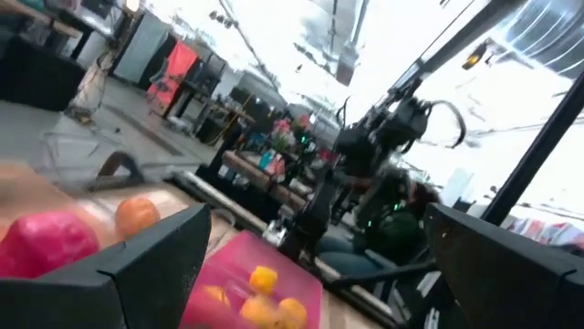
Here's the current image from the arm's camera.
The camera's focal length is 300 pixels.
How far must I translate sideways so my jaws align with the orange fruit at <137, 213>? Left 0.244 m
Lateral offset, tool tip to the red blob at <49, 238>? Left 0.239 m
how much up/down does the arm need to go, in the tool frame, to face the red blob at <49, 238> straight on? Down 0.101 m
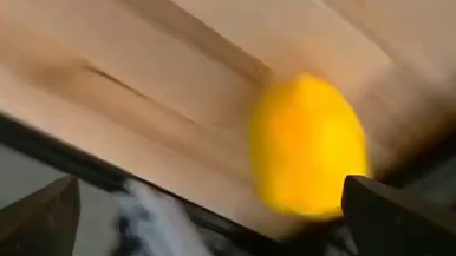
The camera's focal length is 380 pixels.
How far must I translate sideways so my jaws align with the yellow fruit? Right 0.040 m
